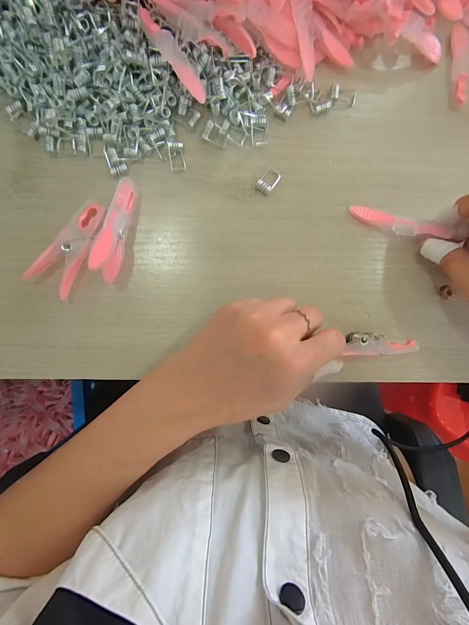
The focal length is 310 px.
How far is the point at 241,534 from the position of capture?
190mm

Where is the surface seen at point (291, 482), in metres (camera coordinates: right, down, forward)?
(0.042, 0.123, 0.222)

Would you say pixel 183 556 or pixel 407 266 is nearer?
pixel 183 556

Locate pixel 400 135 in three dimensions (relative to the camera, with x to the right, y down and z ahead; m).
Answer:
(0.147, -0.156, 0.263)

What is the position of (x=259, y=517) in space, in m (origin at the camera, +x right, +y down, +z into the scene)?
(0.017, 0.134, 0.202)

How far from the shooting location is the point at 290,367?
0.598 ft

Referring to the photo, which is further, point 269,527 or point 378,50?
point 378,50

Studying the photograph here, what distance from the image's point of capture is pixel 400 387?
602 mm

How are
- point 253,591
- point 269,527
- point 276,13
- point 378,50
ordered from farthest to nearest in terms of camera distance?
point 378,50, point 276,13, point 269,527, point 253,591

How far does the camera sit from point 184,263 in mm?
254

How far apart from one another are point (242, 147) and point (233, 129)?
0.058 feet

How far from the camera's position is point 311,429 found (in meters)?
0.34

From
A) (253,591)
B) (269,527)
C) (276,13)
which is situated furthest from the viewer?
(276,13)

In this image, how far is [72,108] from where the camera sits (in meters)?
0.25

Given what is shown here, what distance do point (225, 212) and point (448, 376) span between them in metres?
0.23

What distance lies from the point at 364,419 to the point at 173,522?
313 mm

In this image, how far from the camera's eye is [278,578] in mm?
181

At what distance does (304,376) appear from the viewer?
185 millimetres

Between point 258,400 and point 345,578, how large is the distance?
0.11 meters

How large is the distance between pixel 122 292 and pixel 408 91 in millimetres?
306

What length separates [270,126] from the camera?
0.26 m

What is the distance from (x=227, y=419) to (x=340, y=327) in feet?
0.39

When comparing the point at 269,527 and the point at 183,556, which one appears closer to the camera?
the point at 183,556
